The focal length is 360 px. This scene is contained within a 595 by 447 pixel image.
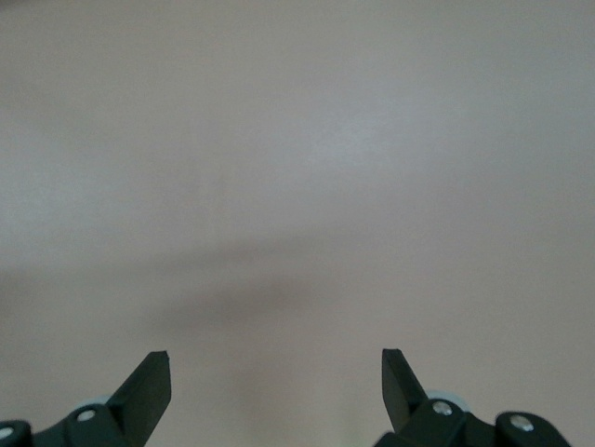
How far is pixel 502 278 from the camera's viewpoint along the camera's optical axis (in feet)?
2.060

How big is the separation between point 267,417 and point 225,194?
425mm

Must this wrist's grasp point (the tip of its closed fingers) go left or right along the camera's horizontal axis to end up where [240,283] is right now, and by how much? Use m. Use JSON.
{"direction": "left", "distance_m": 0.096}

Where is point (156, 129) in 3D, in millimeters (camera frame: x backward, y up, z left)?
(-613, 163, 245)

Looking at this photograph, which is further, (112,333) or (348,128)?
(112,333)

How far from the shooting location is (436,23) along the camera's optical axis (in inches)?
22.71

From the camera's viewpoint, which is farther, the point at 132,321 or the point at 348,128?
the point at 132,321

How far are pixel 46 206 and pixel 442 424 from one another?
733 mm

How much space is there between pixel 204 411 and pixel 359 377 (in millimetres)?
298

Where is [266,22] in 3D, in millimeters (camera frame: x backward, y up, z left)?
(-584, 330, 55)

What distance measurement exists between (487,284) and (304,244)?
0.330 metres

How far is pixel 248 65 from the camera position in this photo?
0.595 m

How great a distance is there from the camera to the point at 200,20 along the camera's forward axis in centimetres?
58.7

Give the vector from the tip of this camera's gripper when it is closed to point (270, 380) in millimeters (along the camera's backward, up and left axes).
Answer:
(-501, -228, 44)

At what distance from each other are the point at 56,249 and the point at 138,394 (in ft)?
2.137

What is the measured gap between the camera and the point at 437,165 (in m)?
0.606

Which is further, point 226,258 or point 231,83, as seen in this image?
point 226,258

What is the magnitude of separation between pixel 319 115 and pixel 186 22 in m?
0.266

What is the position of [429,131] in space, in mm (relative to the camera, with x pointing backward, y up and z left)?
(-600, 156, -216)

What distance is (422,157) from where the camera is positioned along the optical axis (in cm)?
60.6

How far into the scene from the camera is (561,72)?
0.581m

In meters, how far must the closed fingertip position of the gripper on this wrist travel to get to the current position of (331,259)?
0.474

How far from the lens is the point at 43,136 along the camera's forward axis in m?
0.621

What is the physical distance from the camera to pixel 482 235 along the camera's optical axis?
61.9cm

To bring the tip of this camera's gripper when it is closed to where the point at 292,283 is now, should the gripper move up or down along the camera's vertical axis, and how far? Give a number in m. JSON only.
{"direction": "down", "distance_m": 0.044}
